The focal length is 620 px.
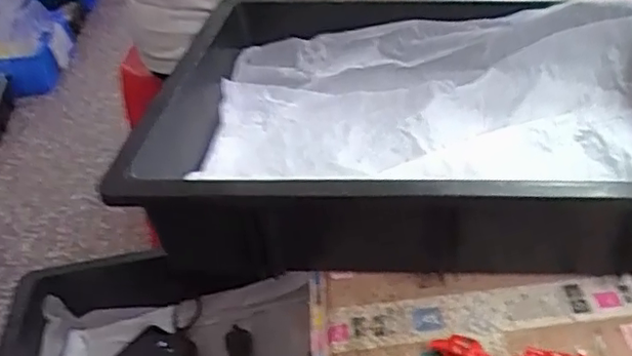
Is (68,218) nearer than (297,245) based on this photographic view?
No

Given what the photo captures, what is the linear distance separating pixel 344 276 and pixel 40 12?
2.58 metres

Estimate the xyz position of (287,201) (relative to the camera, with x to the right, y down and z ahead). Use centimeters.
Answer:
(-1.6, 1.5, 39.9)

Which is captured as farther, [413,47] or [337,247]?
[413,47]

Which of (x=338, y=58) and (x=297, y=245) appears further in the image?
(x=338, y=58)

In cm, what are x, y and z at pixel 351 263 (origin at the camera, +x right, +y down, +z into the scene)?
(2.7, 6.2, 45.1)

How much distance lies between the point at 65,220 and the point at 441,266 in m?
1.50

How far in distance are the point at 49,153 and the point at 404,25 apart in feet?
5.36

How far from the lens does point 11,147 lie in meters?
2.00

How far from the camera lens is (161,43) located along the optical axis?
1.23 m

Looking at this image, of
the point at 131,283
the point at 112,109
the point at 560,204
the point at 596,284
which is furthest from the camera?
the point at 112,109

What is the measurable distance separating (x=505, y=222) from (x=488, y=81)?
9.92 inches

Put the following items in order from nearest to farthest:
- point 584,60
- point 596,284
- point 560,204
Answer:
point 560,204 → point 596,284 → point 584,60

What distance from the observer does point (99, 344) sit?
783 mm

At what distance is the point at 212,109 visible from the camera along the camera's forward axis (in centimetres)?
61.0

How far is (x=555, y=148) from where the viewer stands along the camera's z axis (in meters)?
0.54

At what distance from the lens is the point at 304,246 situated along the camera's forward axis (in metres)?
0.44

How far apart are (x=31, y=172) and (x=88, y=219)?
1.021ft

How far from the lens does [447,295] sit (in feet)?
1.41

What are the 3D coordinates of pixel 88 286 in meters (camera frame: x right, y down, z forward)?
(-0.261, 0.129, 0.778)

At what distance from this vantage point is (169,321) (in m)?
0.79

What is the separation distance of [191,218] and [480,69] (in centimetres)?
33.8

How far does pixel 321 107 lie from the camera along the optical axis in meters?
0.63
